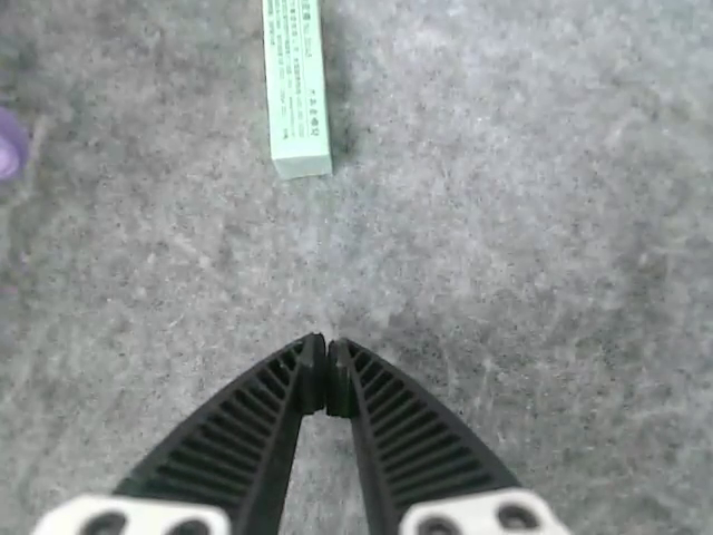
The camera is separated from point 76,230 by 14.9 cm.
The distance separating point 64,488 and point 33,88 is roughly 12.1 cm.
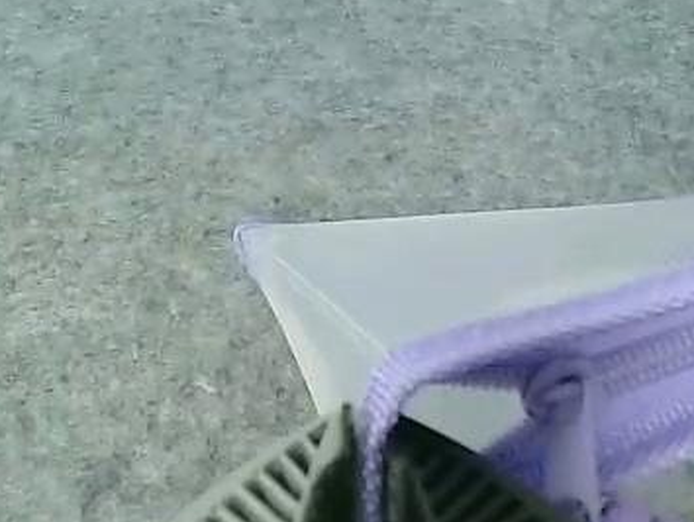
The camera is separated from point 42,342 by 31.1 cm.
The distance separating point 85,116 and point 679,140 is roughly 25.0 cm.
